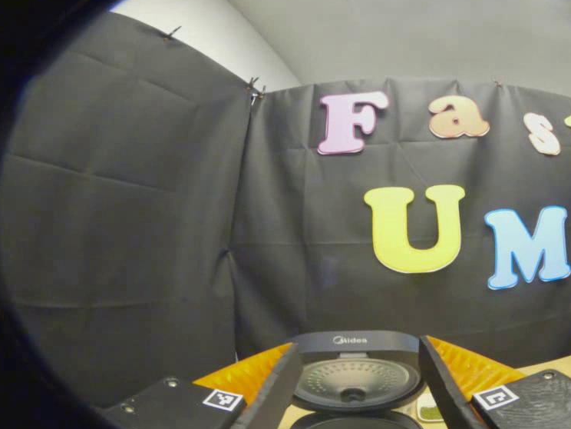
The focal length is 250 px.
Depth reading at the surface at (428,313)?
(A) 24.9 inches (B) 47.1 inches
A
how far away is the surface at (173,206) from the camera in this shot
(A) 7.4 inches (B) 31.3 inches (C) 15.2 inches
B
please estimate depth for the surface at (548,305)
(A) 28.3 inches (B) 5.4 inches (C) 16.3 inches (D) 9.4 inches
C
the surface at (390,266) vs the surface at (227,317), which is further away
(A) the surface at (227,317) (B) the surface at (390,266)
A
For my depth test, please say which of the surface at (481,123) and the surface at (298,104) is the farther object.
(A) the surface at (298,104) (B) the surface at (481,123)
A
